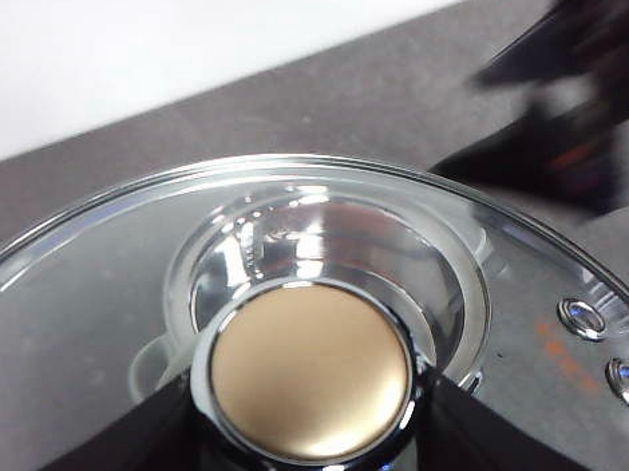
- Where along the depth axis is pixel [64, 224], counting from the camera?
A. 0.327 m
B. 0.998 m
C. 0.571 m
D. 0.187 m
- D
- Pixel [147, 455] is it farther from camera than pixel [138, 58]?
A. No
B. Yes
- A
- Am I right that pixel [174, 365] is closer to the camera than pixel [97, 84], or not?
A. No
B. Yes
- B
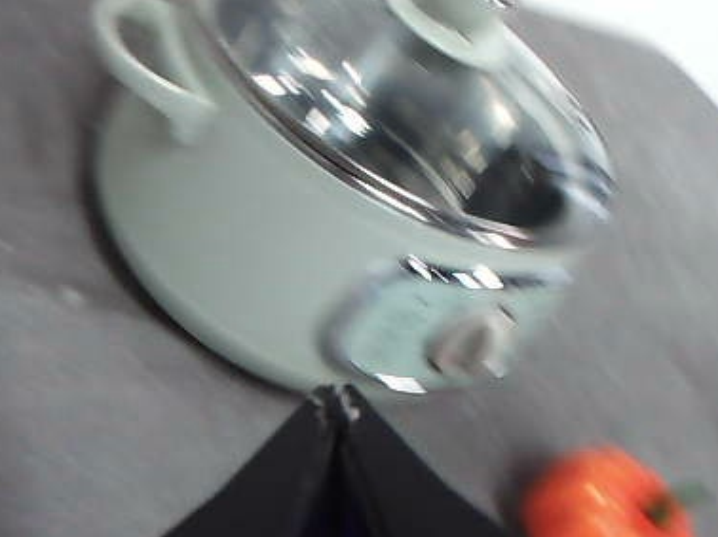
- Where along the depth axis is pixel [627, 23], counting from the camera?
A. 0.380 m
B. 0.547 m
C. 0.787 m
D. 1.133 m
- D
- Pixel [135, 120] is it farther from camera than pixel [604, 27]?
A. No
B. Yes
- A
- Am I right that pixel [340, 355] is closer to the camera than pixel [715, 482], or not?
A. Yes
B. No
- A
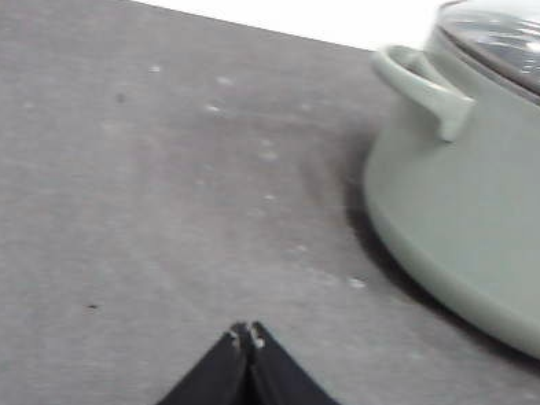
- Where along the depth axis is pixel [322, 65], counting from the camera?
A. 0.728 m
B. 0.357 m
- A
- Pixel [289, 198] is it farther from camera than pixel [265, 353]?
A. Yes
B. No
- A
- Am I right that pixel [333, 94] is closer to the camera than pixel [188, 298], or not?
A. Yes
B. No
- B
